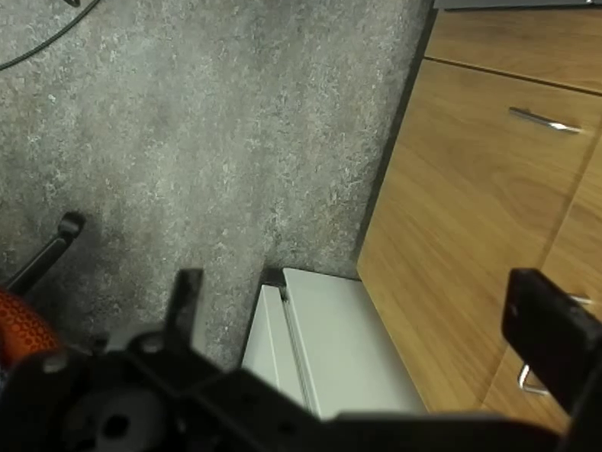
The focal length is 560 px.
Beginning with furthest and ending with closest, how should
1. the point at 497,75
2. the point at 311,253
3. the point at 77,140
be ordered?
1. the point at 311,253
2. the point at 77,140
3. the point at 497,75

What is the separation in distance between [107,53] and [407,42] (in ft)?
2.054

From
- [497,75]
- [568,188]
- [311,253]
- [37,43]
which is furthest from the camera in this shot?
[311,253]

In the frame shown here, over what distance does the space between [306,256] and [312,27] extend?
513 mm

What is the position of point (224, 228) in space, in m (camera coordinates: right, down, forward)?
(-0.179, 0.006, 1.296)

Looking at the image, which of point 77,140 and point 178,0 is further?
point 77,140

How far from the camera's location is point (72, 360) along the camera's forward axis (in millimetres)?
106

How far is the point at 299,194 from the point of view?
127.9 cm

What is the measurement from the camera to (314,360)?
0.973 m

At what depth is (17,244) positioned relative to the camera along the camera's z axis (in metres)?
1.266

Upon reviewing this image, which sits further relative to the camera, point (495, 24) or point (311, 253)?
point (311, 253)

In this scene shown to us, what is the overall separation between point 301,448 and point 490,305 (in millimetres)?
658

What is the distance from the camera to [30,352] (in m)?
0.840

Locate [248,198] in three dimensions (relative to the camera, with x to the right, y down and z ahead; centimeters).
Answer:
(-12.2, -6.4, 127.3)

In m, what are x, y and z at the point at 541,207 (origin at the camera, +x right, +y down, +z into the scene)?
(0.259, -0.021, 0.639)

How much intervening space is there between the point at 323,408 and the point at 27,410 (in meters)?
0.803

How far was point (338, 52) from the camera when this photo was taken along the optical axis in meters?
1.180

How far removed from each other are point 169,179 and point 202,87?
0.727ft

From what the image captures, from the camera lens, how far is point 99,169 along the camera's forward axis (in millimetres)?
1220

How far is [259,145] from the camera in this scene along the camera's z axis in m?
1.233

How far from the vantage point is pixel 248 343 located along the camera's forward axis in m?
1.315

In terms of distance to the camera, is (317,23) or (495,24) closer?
(495,24)

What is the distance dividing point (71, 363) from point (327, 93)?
1.150 m
